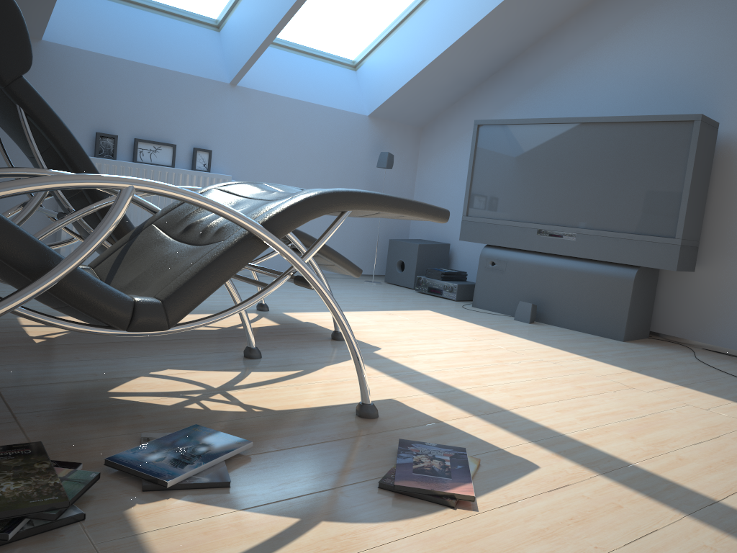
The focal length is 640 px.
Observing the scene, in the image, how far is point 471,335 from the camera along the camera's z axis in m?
3.73

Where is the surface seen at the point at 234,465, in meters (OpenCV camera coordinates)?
(-0.33, 0.46, 1.57)

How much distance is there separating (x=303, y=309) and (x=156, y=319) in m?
2.34

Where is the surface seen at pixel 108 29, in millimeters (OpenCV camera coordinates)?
(-1817, -1722, 4458)

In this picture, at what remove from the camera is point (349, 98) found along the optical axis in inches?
227

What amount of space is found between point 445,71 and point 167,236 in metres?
3.89

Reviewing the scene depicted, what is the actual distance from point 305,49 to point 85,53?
197 cm

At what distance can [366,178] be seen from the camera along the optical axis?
593 cm

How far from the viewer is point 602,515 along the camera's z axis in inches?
59.9

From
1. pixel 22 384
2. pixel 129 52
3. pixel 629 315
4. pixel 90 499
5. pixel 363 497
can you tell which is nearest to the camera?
pixel 90 499

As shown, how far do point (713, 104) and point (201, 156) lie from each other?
11.8 ft

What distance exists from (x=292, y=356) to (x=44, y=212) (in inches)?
45.6

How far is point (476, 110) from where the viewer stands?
18.8 ft

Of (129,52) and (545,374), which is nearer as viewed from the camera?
(545,374)

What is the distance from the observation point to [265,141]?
17.1ft

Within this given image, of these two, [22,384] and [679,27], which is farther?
[679,27]

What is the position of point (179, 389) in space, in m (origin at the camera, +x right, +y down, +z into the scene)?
(-0.63, 0.37, 2.11)

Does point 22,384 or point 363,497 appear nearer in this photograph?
point 363,497

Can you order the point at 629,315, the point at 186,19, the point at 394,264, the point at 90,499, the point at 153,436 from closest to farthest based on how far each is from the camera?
the point at 90,499 < the point at 153,436 < the point at 629,315 < the point at 186,19 < the point at 394,264

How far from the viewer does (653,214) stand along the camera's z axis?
402 centimetres

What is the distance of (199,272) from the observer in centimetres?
167

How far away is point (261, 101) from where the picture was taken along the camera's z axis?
5148 mm

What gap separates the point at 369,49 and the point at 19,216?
436cm
